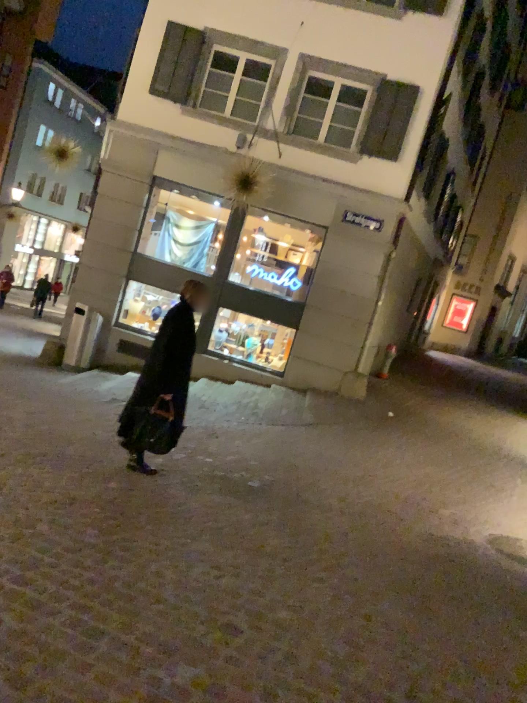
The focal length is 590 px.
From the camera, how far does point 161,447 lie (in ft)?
14.9

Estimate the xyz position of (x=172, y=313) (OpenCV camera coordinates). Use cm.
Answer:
(-67, -23, 438)

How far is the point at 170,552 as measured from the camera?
3.19 metres

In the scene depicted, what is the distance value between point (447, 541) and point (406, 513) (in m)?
0.48

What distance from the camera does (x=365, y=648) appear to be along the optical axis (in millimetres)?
2666

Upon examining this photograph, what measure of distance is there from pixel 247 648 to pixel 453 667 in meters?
1.01

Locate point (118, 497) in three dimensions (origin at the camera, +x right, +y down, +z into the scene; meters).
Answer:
(-0.95, 1.01, 3.85)

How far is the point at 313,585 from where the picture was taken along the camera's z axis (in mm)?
3189

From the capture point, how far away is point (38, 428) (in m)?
4.93

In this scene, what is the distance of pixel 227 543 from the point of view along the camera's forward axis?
3.49m

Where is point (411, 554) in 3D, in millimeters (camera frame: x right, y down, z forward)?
(1019, 1441, 4004)

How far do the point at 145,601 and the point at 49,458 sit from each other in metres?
2.00

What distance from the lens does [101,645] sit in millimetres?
2232

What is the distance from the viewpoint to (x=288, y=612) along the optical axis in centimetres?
282

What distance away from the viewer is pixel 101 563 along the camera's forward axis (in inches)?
114
